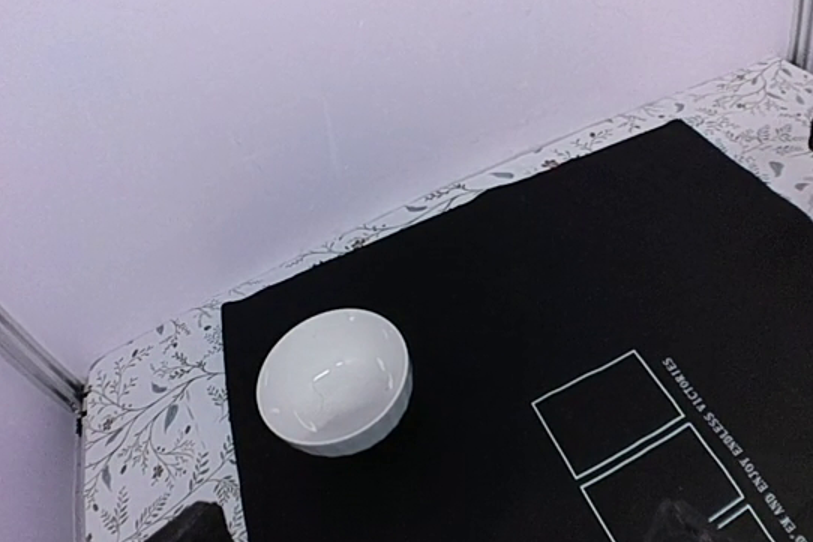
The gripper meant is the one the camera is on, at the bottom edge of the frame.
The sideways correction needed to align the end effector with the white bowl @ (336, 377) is 80 mm left.
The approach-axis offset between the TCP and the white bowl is 266 mm.
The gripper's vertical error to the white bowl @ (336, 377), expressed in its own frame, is 159 mm down.
